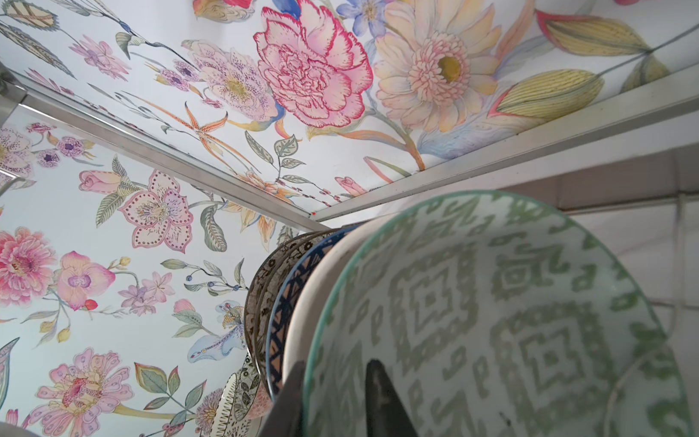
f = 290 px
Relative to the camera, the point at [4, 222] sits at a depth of 19.6 in.
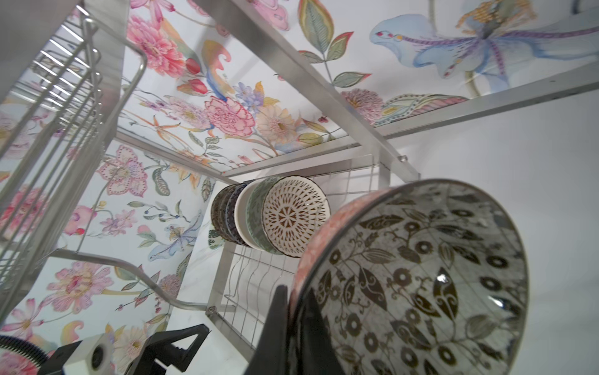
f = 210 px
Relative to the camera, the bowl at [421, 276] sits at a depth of 5.1 in.
